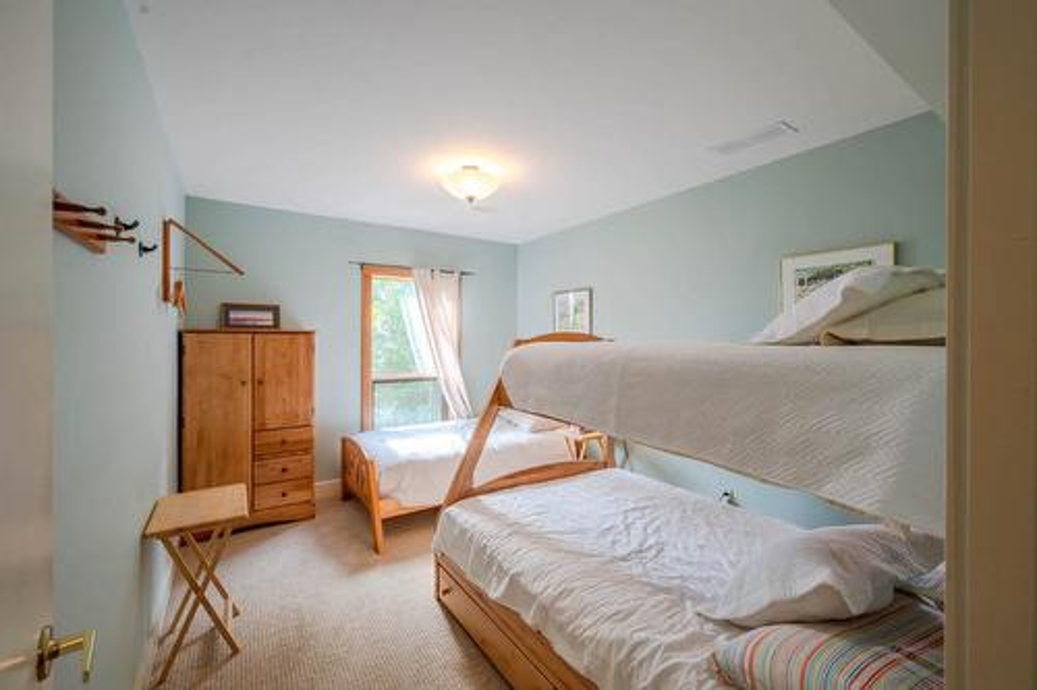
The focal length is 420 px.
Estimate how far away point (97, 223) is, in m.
1.000
